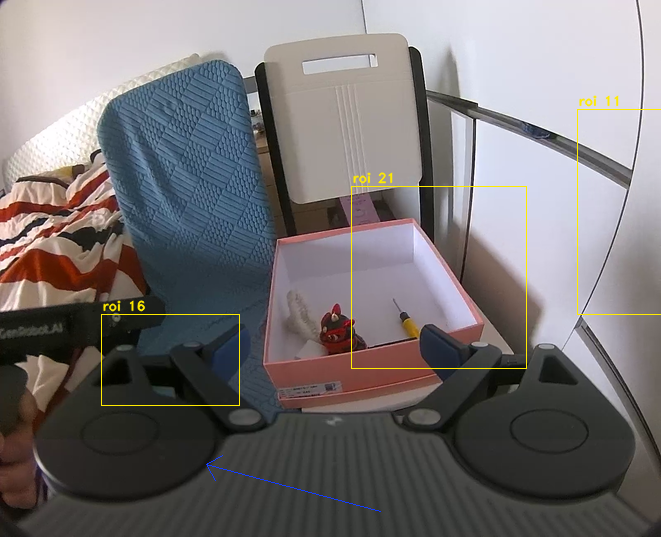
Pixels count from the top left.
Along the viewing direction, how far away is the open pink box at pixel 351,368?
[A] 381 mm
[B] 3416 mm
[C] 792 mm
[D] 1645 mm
A
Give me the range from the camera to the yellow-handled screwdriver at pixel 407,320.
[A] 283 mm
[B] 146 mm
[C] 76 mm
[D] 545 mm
D
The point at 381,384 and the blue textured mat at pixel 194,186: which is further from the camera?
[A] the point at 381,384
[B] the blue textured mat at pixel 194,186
B
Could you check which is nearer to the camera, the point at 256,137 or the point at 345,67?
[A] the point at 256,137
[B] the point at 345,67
B
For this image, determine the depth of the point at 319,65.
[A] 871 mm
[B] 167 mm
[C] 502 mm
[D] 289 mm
C
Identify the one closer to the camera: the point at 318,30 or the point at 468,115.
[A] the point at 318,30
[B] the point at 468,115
B
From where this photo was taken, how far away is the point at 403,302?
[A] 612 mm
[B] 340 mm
A
